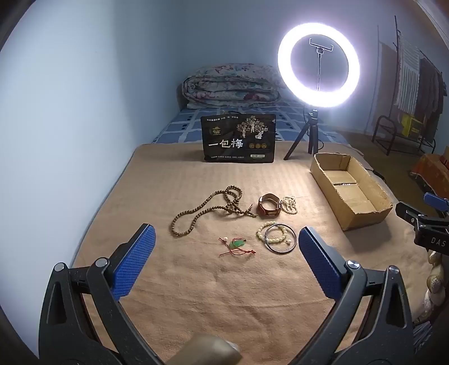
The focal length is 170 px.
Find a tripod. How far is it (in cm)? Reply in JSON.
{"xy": [318, 64], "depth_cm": 36.3}
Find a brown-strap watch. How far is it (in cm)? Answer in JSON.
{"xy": [269, 205], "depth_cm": 41.2}
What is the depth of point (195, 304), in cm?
23.1
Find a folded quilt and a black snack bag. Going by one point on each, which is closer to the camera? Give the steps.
Folded quilt: at (230, 86), depth ~ 109.3 cm
Black snack bag: at (238, 137), depth ~ 54.6 cm
Depths: 54.6 < 109.3
Closer to the camera: black snack bag
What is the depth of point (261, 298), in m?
0.24
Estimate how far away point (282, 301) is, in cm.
22.7
